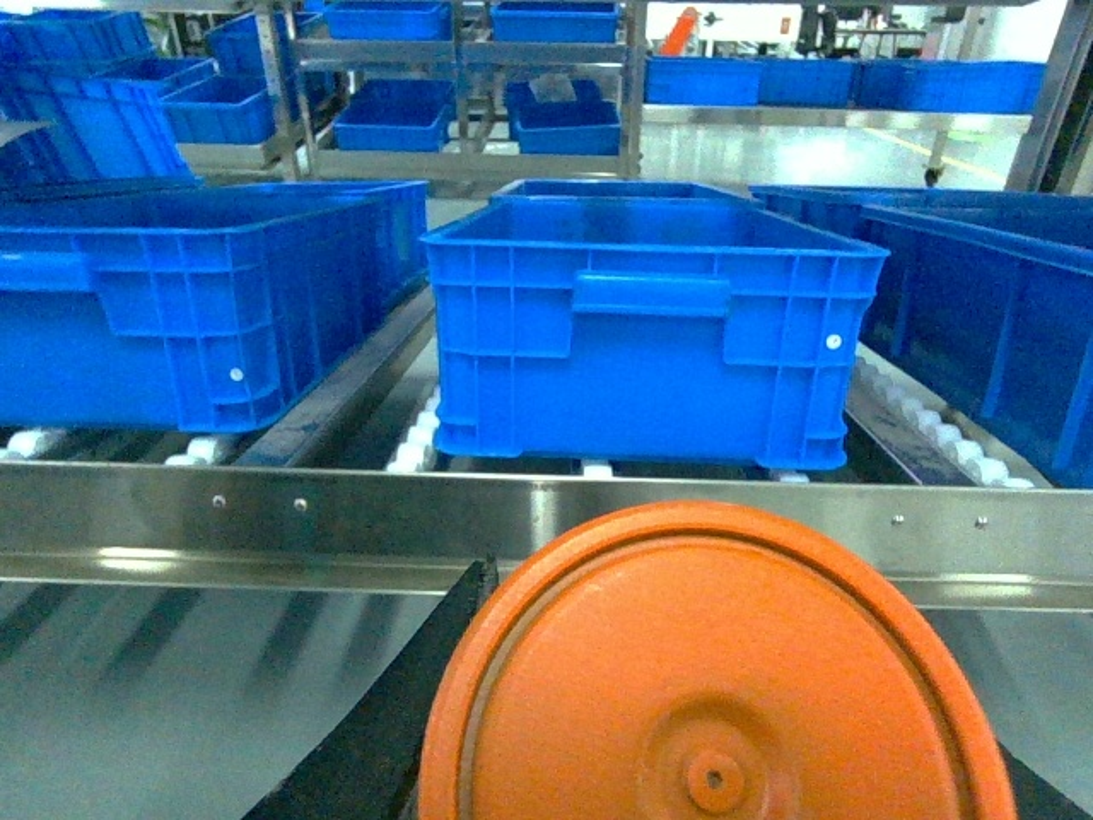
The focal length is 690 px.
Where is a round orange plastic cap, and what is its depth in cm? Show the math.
Location: (695, 661)
Opposite edges: (453, 661), (952, 661)
Size in the image = 952 - 453 = 499 px
True size: about 4.9 cm
Distance from the camera = focal length * true size / size in the image = 690 * 4.9 / 499 = 6.8 cm
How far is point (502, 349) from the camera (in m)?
0.485
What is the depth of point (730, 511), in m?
0.068
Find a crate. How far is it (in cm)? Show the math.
Location: (612, 328)
Opposite edges: (438, 322), (856, 338)
Size in the image = sqrt((856 - 438)^2 + (338 - 322)^2) = 418 px
True size: about 29.4 cm
Distance from the camera = focal length * true size / size in the image = 690 * 29.4 / 418 = 48.5 cm
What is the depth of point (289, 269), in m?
0.595
